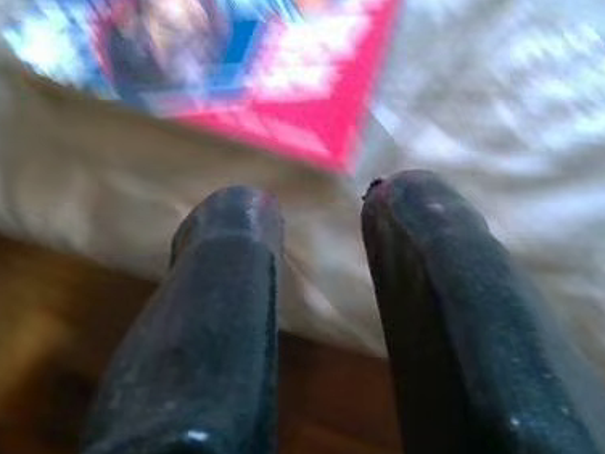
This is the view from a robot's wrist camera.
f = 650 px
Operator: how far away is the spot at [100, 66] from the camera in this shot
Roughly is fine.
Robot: 26 cm
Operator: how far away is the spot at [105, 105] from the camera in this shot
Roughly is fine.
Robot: 28 cm
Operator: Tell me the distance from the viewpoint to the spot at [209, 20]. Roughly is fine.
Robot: 27 cm
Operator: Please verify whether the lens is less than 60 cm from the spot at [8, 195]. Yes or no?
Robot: yes
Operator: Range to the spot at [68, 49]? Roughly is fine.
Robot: 26 cm
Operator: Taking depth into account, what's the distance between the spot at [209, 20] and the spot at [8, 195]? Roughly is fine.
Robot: 13 cm
